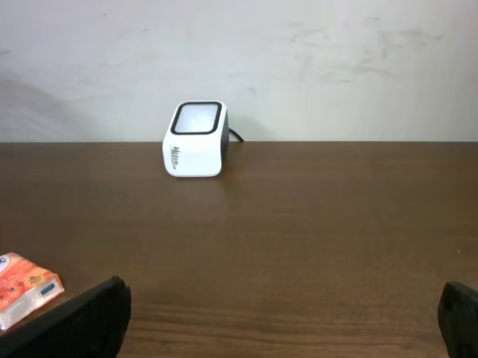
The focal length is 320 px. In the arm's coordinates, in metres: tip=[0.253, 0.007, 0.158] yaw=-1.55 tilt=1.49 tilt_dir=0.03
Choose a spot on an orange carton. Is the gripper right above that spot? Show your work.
Orange carton: pixel (12, 286)
Spot straight below the gripper: below the picture
Offset right in the picture ≈ -0.247 m
Offset up in the picture ≈ 0.133 m
Picture right, in the arm's axes = (cos(yaw), sin(yaw)) = (cos(-1.55), sin(-1.55)) = (0.021, -1.000)
Picture up, in the arm's axes = (-sin(yaw), cos(yaw)) = (1.000, 0.021)
Move = offset right * picture right + offset up * picture up = -0.247 * (0.021, -1.000) + 0.133 * (1.000, 0.021) = (0.128, 0.250) m
New position = tip + move = (0.253, 0.007) + (0.128, 0.250) = (0.381, 0.257) m
Length of the move = sqrt(0.128^2 + 0.250^2) = 0.281 m
Lined up (within 0.02 m)? 0.281 >= 0.02, so no
